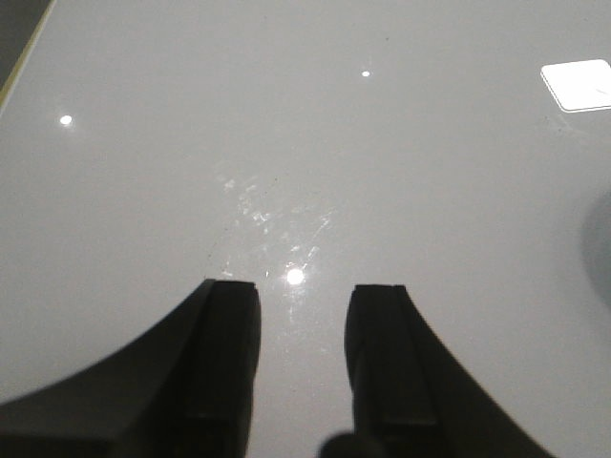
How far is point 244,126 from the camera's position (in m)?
0.504

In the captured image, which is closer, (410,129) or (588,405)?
(588,405)

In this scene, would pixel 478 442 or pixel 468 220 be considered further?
pixel 468 220

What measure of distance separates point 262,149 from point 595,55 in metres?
0.382

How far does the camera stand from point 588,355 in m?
0.322

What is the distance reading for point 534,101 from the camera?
0.485 m

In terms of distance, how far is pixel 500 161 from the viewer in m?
0.438

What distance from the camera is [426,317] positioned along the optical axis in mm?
350

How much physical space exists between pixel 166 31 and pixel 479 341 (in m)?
0.548

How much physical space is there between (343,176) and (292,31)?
0.262 metres

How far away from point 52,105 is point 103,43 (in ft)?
0.422

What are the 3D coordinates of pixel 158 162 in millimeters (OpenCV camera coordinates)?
(-152, -46, 481)

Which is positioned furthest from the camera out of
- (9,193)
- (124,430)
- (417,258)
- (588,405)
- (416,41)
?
(416,41)

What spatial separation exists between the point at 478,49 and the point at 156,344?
0.557m

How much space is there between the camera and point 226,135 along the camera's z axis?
1.631 ft

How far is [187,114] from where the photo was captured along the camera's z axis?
0.525 meters

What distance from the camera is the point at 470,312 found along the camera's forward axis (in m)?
0.349

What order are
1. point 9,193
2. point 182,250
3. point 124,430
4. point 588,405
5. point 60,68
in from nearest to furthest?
point 124,430 → point 588,405 → point 182,250 → point 9,193 → point 60,68

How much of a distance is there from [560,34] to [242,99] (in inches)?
14.90

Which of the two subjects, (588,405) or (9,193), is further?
(9,193)

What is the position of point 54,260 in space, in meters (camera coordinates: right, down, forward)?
(-0.221, 0.046, 0.416)

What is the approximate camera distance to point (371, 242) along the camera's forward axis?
0.395 meters

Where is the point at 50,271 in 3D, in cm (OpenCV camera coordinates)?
(-22.1, 5.5, 40.8)
